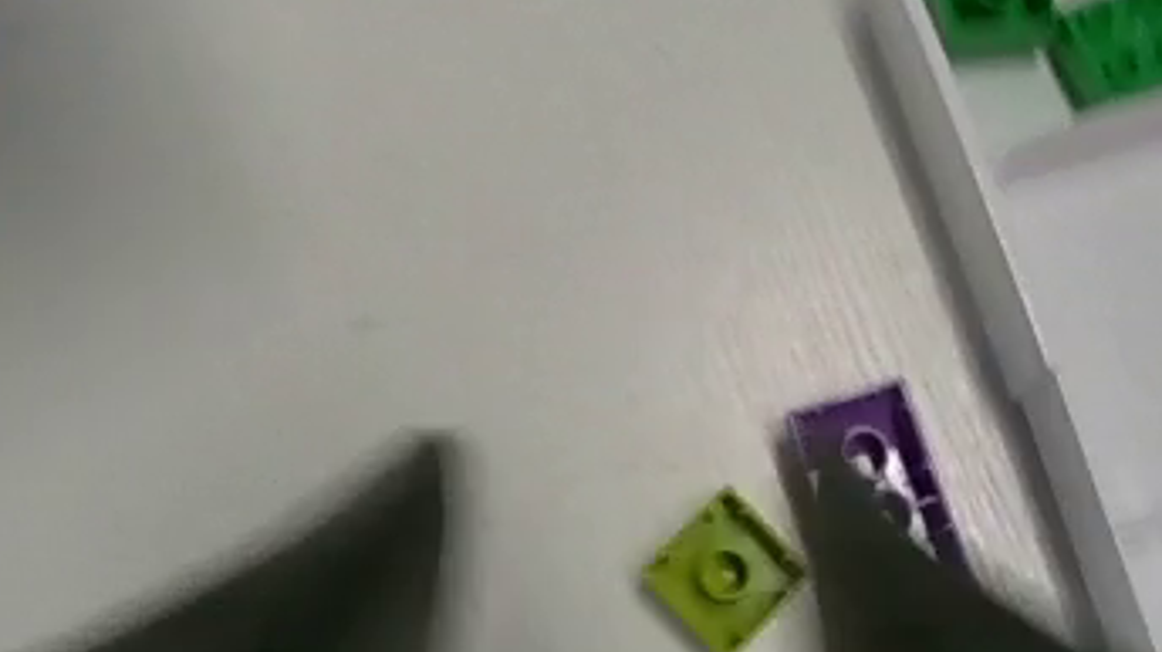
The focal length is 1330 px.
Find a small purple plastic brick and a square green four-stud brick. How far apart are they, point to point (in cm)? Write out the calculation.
Small purple plastic brick: pixel (873, 430), depth ≈ 34.5 cm
Square green four-stud brick: pixel (724, 579), depth ≈ 34.5 cm
Gap across the image ≈ 5.5 cm
Depth gap = 34.5 - 34.5 = 0.0 cm
Straight-line distance = sqrt(gap across the image^2 + depth gap^2) = sqrt(5.5^2 + 0.0^2) = 5.5 cm
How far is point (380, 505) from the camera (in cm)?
12.2
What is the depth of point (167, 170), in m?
0.385
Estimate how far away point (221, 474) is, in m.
0.362
